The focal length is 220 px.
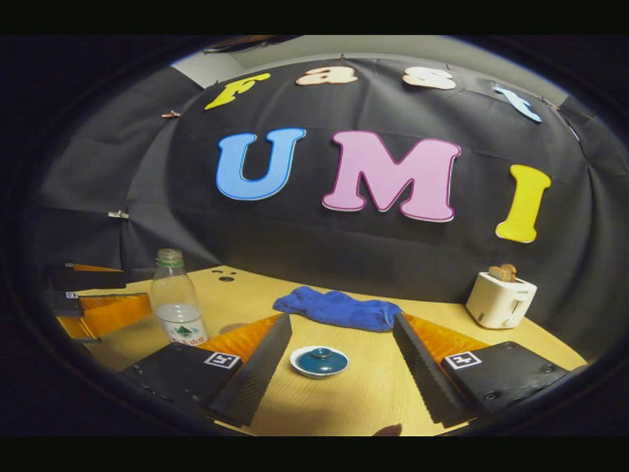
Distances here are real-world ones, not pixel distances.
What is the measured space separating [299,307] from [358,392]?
12.26 inches

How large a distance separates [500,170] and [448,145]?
0.704ft

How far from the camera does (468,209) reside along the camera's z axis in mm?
517

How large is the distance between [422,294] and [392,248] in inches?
8.64

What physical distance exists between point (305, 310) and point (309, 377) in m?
0.241

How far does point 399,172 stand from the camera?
22.71 inches

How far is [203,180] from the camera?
775 mm

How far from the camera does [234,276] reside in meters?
0.759

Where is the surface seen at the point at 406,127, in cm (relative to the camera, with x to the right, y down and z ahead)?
(29.5, -42.4, 56.8)

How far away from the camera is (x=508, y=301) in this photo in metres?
0.329

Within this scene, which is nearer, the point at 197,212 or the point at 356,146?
the point at 356,146

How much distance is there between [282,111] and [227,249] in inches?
25.44

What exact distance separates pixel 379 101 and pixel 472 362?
840 millimetres

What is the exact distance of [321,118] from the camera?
64.6cm

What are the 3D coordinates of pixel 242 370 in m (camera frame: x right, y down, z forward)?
(-0.034, 0.065, 0.069)

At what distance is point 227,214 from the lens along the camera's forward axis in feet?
2.503

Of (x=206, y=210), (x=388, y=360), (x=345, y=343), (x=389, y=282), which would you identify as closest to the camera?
(x=388, y=360)

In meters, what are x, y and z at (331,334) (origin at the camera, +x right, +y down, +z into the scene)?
(0.032, 0.258, 0.435)

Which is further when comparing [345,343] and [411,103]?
[411,103]

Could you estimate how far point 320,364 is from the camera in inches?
10.72

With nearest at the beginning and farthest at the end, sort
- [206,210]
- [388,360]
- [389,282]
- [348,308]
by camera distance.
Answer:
[388,360] → [348,308] → [389,282] → [206,210]

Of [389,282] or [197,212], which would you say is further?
[197,212]

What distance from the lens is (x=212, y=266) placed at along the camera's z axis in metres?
0.861
